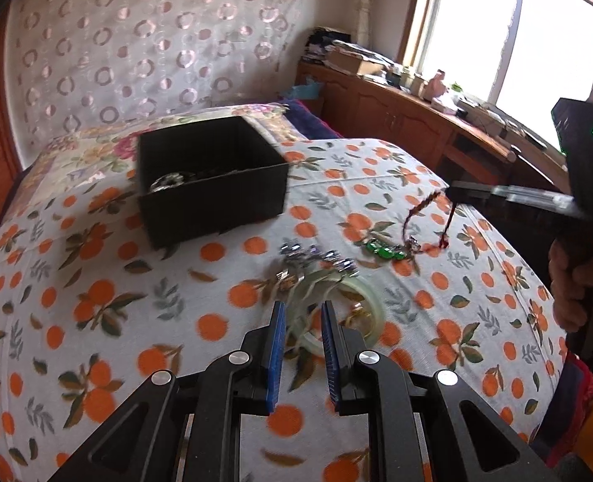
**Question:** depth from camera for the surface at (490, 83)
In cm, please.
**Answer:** Looks like 105.7 cm.

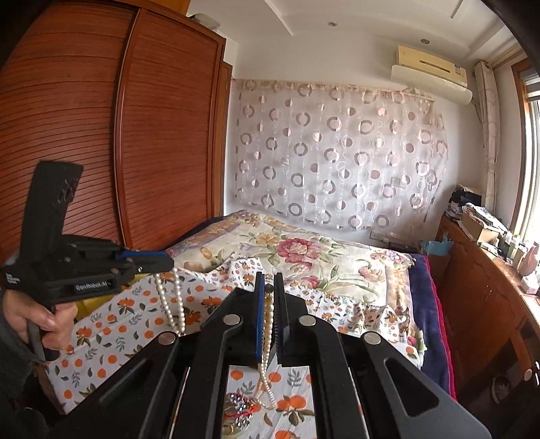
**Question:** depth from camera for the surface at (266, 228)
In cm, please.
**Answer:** Looks like 146.3 cm.

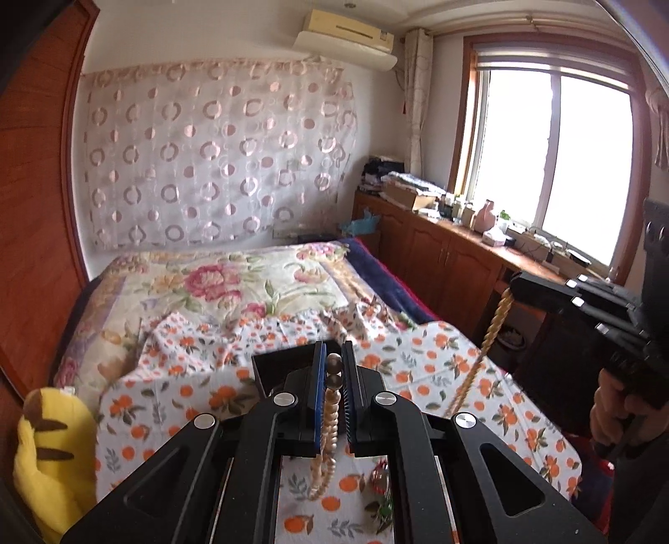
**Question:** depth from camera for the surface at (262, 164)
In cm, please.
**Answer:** Looks like 181.0 cm.

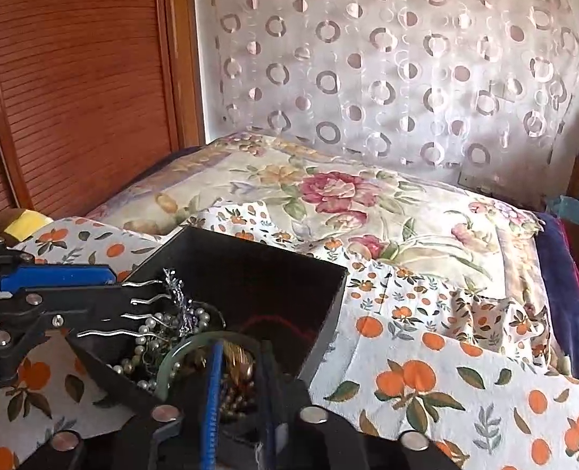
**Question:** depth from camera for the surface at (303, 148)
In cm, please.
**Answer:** Looks like 136.3 cm.

